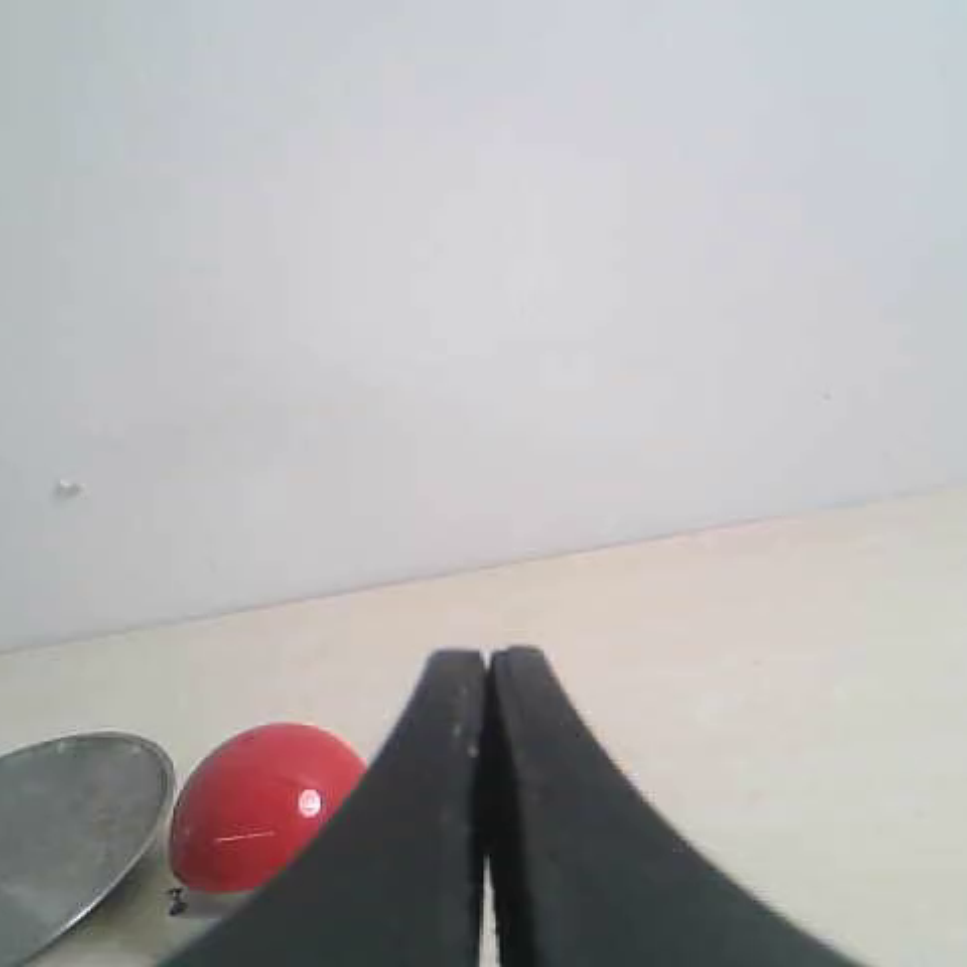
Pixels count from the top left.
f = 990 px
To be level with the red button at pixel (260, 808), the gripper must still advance 23.2 centimeters.
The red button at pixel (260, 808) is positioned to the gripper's left.
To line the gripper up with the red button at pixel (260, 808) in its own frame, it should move 8.7 centimeters to the left and 20.9 centimeters down.
